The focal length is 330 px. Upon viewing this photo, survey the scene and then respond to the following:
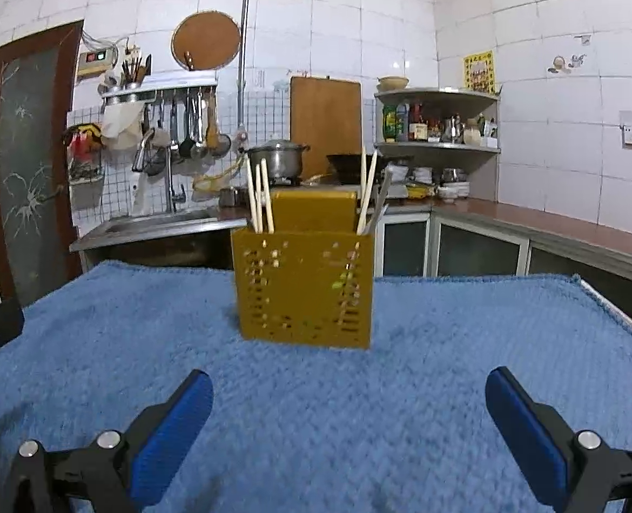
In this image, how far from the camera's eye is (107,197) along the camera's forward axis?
1.436 metres

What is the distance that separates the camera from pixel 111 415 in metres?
0.240

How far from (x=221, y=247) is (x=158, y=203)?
0.573 metres

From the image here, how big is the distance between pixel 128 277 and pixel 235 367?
1.316 ft

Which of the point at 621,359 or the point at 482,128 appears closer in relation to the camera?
the point at 621,359

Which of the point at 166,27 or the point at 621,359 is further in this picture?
the point at 166,27

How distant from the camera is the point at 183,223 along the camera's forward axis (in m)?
1.103

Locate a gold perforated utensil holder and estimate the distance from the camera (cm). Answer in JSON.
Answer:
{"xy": [304, 288], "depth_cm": 35.1}

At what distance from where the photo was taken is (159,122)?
1426 mm

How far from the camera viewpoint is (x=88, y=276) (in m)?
0.595

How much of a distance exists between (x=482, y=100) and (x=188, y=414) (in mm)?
2060

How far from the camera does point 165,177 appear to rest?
4.976 ft

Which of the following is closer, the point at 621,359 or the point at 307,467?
the point at 307,467

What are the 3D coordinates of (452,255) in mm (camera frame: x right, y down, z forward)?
(618, -10, 1420)

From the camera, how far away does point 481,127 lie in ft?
5.346

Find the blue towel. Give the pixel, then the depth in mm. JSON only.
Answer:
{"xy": [428, 377], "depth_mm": 298}

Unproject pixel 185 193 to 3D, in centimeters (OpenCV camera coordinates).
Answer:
(-61.2, -29.7, 144.8)

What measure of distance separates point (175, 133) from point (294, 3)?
3.327ft

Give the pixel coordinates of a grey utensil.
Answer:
[380, 204]

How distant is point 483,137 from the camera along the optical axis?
1.626 metres
